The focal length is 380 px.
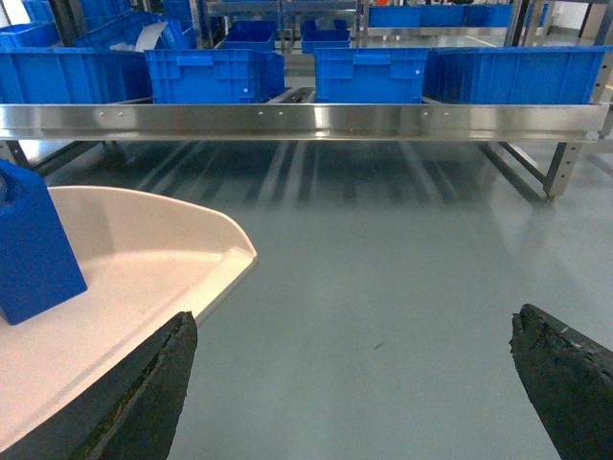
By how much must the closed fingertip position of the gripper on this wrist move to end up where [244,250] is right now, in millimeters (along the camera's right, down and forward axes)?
(-59, -14, 177)

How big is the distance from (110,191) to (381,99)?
38.14 inches

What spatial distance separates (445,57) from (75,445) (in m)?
1.52

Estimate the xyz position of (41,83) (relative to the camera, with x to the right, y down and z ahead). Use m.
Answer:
(-0.807, -0.458, 1.127)

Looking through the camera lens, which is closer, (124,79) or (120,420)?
(120,420)

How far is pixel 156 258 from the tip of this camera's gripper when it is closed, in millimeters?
221

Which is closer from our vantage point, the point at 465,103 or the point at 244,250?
the point at 244,250

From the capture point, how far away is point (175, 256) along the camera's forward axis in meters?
0.28

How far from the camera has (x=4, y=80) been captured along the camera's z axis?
1.14 m

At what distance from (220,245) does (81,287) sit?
9.5 cm

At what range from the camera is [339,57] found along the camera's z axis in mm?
1060

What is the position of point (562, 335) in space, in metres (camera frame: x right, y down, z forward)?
(0.058, 0.023, 0.089)

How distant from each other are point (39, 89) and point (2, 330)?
4.003ft

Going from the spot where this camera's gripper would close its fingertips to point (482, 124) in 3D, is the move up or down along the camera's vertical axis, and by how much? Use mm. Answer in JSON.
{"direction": "up", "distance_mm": 345}

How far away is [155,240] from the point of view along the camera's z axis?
28.8cm

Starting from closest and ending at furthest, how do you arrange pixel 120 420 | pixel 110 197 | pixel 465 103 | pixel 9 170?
pixel 120 420, pixel 9 170, pixel 110 197, pixel 465 103

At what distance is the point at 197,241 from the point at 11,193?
0.11 m

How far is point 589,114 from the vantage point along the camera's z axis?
1.05 meters

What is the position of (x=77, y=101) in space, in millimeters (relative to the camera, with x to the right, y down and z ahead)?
(-711, -412, 1141)

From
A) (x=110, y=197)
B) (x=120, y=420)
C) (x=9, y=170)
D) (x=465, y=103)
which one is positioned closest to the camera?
(x=120, y=420)

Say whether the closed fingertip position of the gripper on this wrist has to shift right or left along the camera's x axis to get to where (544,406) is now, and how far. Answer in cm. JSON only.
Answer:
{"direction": "right", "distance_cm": 4.2}

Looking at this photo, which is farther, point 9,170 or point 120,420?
point 9,170

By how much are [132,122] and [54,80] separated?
26.0cm

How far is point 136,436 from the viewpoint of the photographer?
7.1 centimetres

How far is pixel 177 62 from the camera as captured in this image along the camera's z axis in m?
1.12

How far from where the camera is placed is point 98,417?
6.6cm

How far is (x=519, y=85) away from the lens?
3.485ft
